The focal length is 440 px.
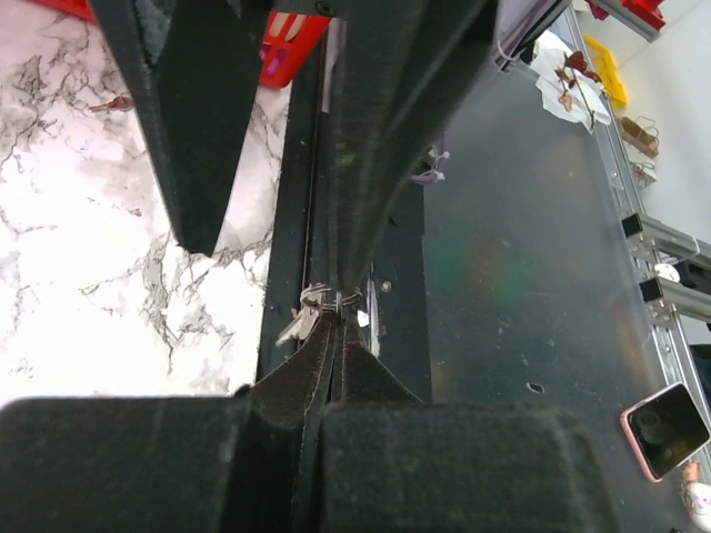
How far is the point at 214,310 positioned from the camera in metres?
0.332

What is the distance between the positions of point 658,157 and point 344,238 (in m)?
2.824

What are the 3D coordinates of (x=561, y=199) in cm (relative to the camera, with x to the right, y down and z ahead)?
(29.4, -10.5, 62.6)

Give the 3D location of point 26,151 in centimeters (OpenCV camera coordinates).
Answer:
(-24.2, -8.8, 31.3)

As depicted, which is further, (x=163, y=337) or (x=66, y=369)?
(x=163, y=337)

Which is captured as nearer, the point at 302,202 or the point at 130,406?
the point at 130,406

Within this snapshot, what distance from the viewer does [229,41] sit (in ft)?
0.367

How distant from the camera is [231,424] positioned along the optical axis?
0.037m

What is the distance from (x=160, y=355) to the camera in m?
0.302

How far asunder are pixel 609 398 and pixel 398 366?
0.292m

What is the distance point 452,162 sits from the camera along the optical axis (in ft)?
1.764

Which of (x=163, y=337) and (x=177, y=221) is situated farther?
(x=163, y=337)

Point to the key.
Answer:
(308, 320)

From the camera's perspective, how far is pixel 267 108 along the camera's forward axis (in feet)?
1.429

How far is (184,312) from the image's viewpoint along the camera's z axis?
321mm

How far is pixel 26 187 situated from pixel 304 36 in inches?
9.97

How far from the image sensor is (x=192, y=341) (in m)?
0.316

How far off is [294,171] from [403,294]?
0.522 ft
